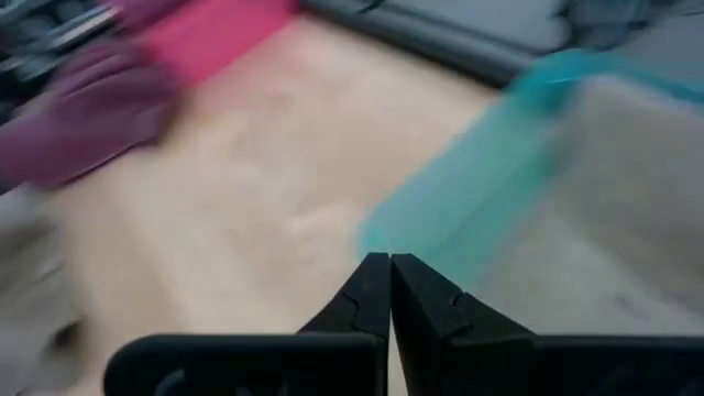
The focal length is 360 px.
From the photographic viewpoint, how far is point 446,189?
0.676 ft

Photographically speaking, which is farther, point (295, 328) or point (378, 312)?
point (295, 328)

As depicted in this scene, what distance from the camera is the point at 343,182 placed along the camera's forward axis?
29.0 cm

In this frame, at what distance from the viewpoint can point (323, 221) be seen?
272 mm

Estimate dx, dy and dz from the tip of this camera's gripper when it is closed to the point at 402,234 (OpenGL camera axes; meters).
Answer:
(0.016, 0.000, -0.086)

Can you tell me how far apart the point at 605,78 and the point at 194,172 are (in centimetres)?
33.0

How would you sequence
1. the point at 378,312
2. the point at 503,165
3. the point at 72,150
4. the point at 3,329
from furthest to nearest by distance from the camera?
the point at 72,150
the point at 3,329
the point at 503,165
the point at 378,312

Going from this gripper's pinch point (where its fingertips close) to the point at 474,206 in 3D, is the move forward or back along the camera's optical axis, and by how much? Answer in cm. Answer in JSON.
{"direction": "forward", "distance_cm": 9.8}

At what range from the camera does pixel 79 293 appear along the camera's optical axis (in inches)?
11.39

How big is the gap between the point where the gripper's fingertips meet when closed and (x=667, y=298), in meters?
0.131

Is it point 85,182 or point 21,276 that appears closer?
point 21,276

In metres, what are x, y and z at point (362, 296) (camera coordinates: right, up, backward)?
(0.002, -0.020, -0.073)

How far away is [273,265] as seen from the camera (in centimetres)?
26.0

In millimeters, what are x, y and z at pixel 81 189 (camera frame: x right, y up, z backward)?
(-284, 12, -369)

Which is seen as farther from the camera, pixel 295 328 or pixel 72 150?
pixel 72 150

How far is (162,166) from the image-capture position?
0.360 m

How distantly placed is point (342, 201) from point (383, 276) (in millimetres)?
196

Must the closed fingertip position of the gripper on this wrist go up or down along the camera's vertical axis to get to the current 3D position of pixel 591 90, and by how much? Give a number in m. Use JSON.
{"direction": "up", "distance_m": 0.078}

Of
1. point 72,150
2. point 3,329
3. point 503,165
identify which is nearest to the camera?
point 503,165

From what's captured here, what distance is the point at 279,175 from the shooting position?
0.312 metres

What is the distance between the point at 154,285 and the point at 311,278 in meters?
0.130

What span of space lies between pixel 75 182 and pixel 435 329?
44.7 centimetres

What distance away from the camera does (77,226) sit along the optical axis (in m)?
0.338

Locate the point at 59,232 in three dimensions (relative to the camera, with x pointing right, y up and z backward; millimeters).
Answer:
(-277, -30, -333)

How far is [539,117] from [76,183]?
445 millimetres

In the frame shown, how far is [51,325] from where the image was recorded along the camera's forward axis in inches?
10.93

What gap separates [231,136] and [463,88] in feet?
0.750
